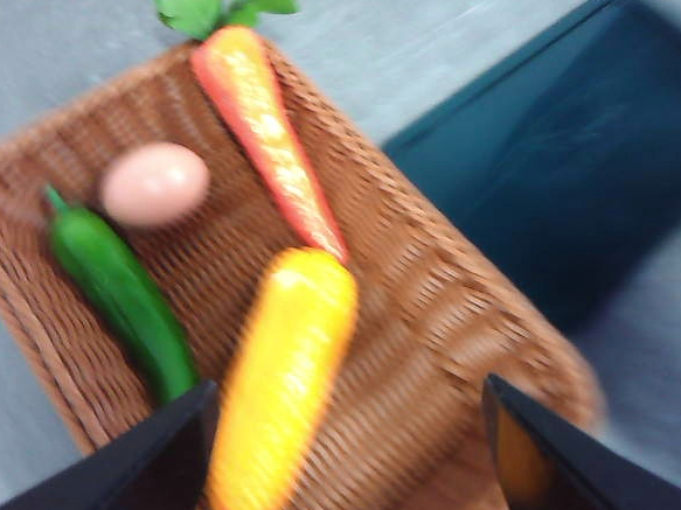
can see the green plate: no
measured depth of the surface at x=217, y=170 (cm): 34
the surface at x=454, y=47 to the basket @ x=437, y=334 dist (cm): 23
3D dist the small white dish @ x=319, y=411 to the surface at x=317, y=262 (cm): not found
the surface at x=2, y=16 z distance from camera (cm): 41
